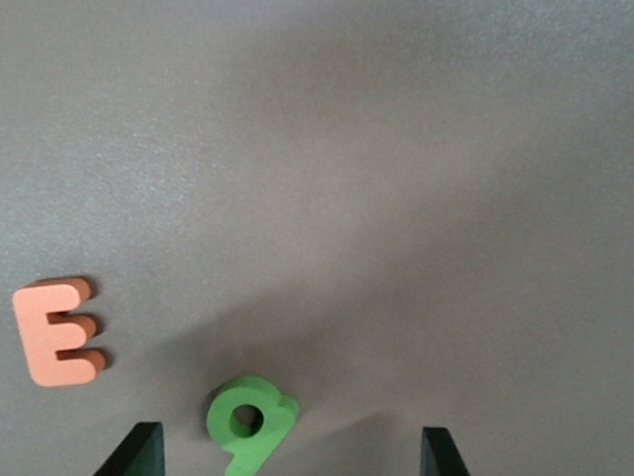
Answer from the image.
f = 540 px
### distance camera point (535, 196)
6.1 in

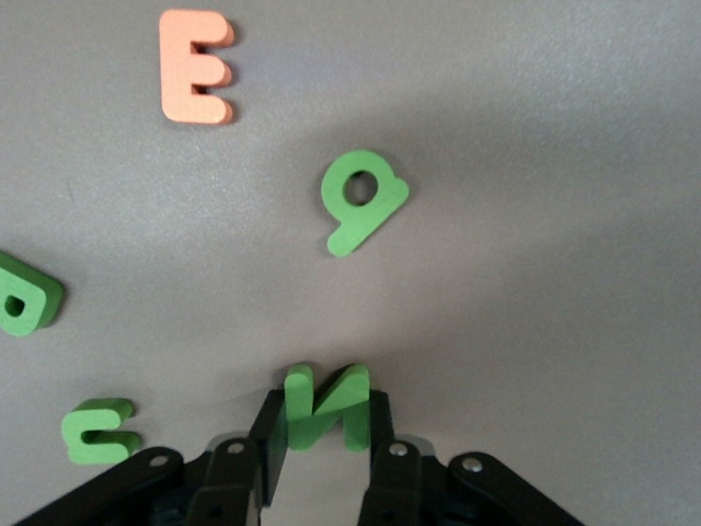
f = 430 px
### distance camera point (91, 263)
5.9 in

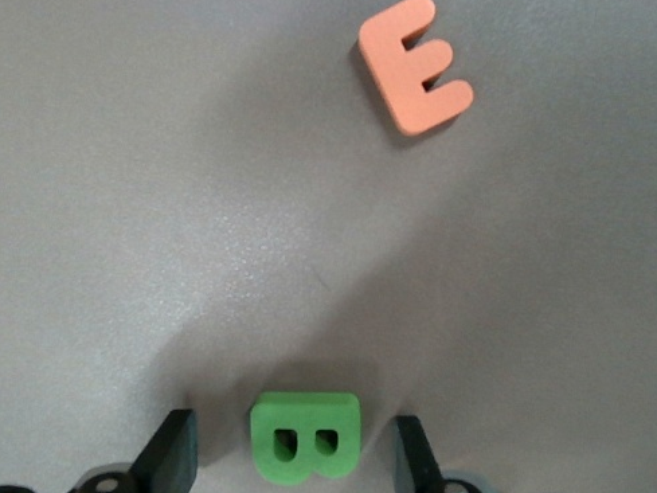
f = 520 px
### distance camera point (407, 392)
5.9 in

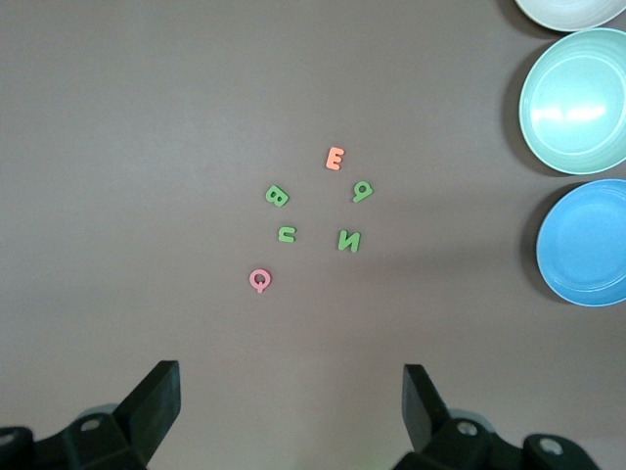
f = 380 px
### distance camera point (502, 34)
21.3 in

